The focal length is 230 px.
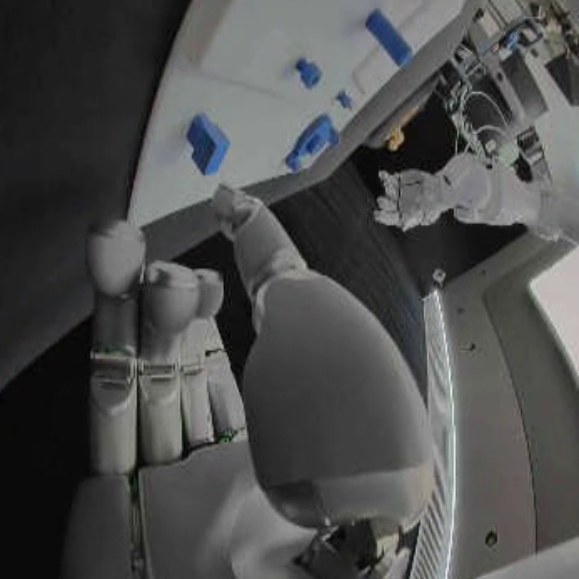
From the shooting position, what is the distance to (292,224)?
124.3 cm

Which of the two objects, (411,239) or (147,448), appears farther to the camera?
(411,239)

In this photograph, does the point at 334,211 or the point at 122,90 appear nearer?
the point at 122,90

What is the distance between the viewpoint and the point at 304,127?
0.250 meters

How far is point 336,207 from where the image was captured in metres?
1.786

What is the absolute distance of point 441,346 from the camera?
2.448m

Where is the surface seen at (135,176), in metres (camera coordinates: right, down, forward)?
(-0.090, -0.058, 0.110)

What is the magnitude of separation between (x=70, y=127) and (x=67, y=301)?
14.3 cm

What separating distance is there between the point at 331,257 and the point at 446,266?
2.583 metres

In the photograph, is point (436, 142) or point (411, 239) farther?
point (411, 239)

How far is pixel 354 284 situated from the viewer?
60.93 inches

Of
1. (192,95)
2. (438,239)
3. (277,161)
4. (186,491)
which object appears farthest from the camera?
(438,239)

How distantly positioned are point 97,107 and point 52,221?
59 millimetres

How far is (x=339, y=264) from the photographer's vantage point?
1483 mm

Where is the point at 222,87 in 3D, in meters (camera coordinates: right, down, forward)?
(-0.034, -0.095, 0.108)

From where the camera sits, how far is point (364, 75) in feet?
0.720

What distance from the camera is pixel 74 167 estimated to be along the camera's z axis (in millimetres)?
71

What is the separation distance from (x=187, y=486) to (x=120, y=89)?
13.4cm

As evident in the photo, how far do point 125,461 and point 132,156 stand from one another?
0.415 feet

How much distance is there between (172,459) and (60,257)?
130 millimetres

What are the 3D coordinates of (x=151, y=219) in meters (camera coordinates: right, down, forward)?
(-0.113, -0.049, 0.161)

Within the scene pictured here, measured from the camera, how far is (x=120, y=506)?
4.8 cm

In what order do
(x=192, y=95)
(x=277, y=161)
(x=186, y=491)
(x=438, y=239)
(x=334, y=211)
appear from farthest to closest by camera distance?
(x=438, y=239) → (x=334, y=211) → (x=277, y=161) → (x=192, y=95) → (x=186, y=491)
